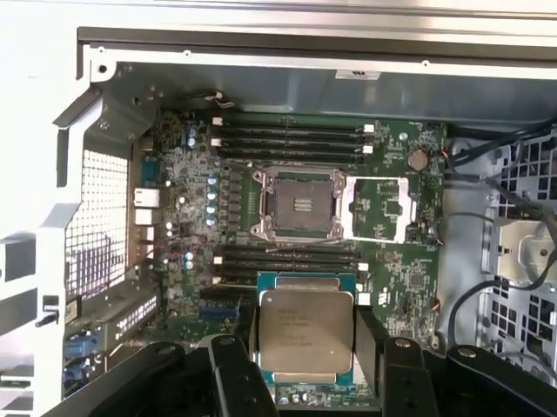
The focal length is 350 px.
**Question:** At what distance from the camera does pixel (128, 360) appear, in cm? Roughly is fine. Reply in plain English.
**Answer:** Estimated at 10 centimetres.

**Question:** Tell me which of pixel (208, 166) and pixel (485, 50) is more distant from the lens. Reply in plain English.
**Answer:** Pixel (208, 166).

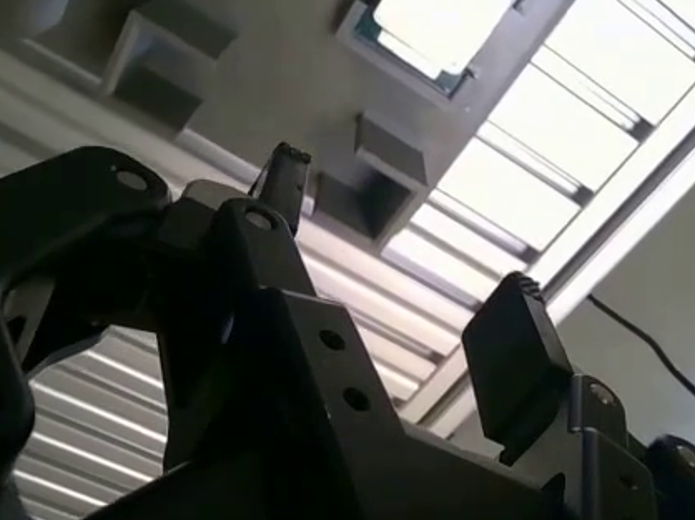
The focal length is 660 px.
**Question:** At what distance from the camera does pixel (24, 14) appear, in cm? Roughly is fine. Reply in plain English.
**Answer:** Estimated at 14 centimetres.

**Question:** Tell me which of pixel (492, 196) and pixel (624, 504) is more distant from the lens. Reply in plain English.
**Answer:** Pixel (492, 196).

